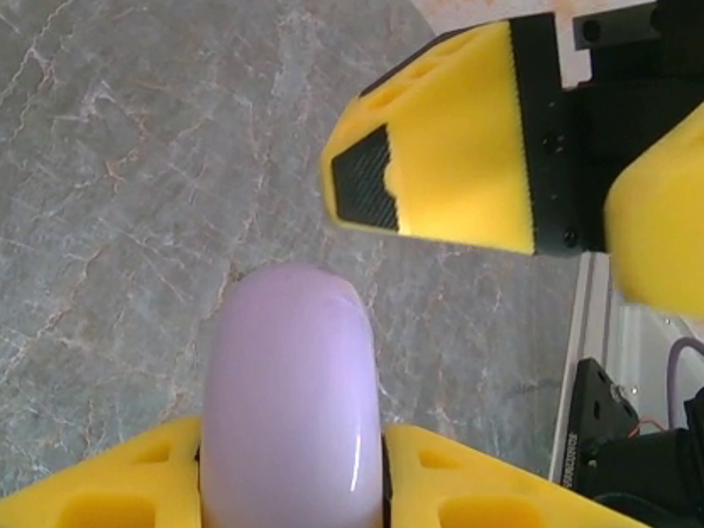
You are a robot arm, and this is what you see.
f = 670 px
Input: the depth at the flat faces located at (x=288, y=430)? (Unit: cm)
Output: 6.7cm.
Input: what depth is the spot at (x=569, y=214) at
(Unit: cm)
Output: It's roughly 17.6cm from the lens.
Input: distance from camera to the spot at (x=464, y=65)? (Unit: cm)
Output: Close to 15.1cm.
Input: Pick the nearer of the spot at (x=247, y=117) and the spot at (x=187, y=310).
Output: The spot at (x=187, y=310) is in front.
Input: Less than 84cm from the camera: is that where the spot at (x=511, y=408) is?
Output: yes
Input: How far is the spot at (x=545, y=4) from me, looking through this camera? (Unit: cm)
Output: Around 58.1cm.
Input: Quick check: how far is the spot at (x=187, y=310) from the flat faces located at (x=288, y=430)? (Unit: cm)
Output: Around 21.4cm.
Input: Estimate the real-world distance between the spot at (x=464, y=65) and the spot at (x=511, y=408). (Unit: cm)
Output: roughly 31.3cm
